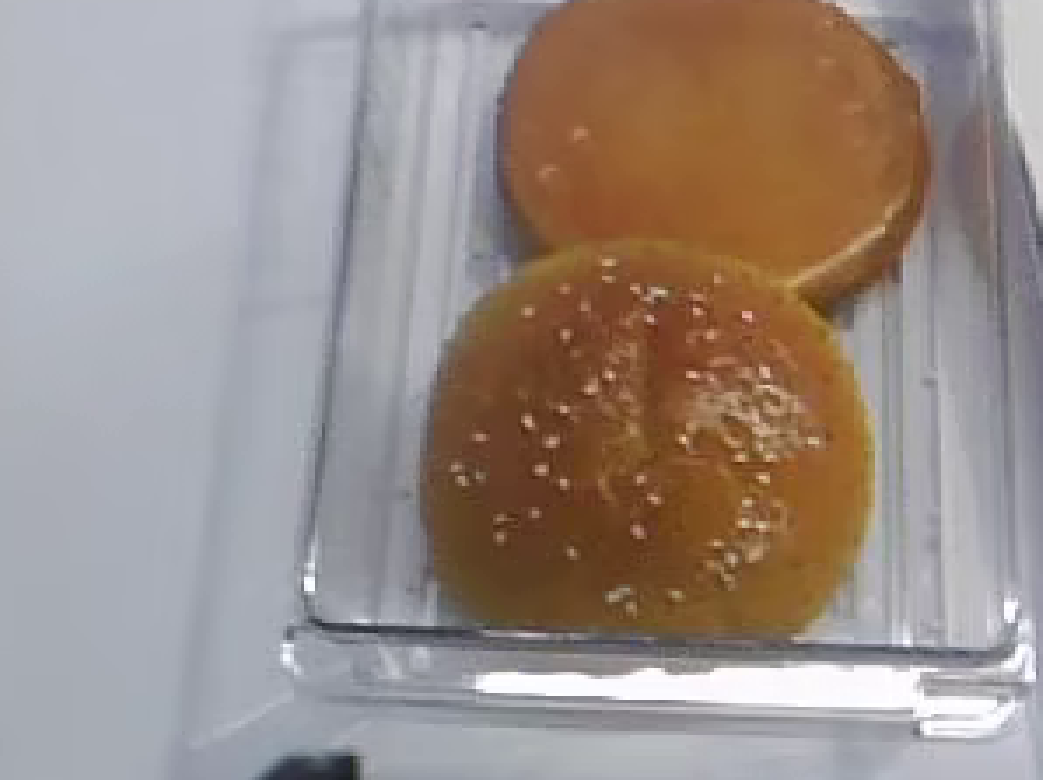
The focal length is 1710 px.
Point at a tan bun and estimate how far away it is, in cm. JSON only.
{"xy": [652, 428], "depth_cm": 32.7}
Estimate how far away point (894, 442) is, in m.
0.372
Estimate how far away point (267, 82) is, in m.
0.407
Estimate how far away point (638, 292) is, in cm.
33.6
